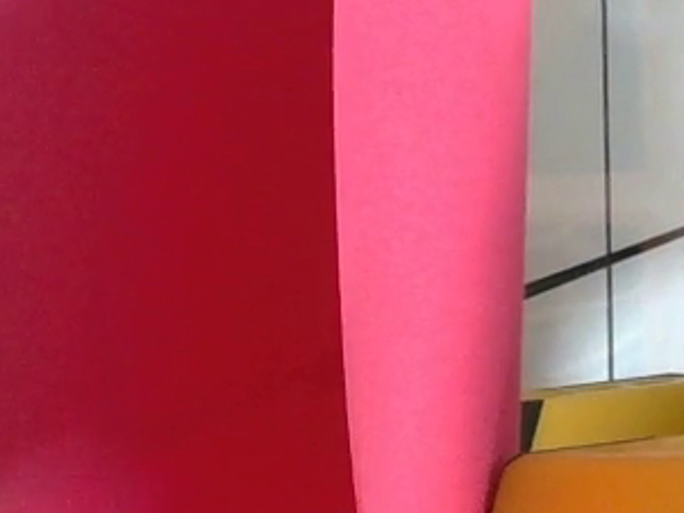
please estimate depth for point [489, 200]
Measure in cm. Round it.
13 centimeters
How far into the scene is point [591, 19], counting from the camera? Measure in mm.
267 millimeters
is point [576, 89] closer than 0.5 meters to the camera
yes
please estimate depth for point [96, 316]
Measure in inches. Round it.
5 inches
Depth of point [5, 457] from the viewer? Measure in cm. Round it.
11 centimeters
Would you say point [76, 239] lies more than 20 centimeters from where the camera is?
no
